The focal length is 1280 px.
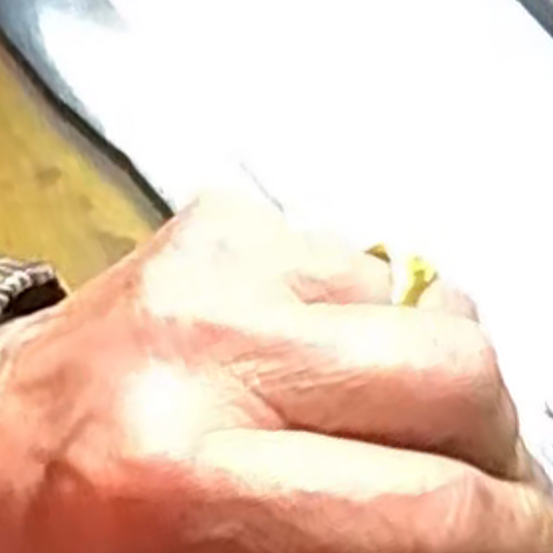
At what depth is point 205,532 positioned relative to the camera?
182mm

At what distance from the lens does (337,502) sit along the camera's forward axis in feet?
0.603

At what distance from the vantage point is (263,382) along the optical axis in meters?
0.191

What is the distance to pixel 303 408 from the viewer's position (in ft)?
0.630

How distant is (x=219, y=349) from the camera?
0.191m

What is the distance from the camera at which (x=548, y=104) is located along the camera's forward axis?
11.99 inches

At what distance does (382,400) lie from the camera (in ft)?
0.634

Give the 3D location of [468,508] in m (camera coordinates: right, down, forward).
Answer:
(0.028, 0.034, 0.187)

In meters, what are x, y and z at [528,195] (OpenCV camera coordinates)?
(0.058, -0.019, 0.294)

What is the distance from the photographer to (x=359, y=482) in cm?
18.7

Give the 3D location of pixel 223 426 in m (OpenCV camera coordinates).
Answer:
(-0.008, 0.022, 0.186)

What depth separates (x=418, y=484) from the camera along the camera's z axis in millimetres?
188

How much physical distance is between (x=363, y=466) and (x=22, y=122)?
5.88 inches

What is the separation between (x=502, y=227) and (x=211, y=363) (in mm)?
118
